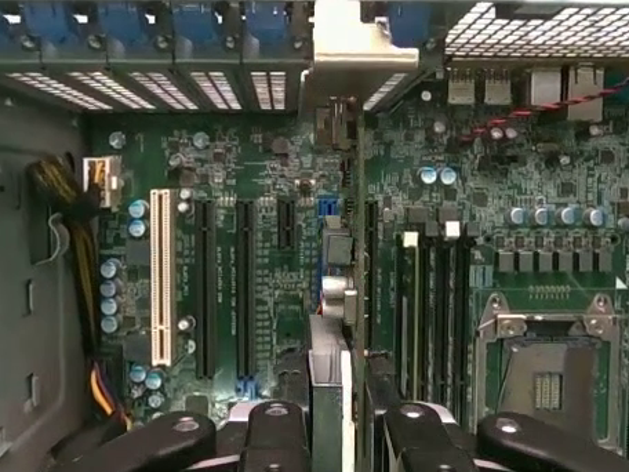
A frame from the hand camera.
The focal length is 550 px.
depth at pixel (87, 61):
16.0 centimetres
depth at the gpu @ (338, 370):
13.9 centimetres
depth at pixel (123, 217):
27.0 centimetres
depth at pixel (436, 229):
26.1 centimetres
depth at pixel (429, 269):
27.8 centimetres
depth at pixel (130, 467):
8.9 centimetres
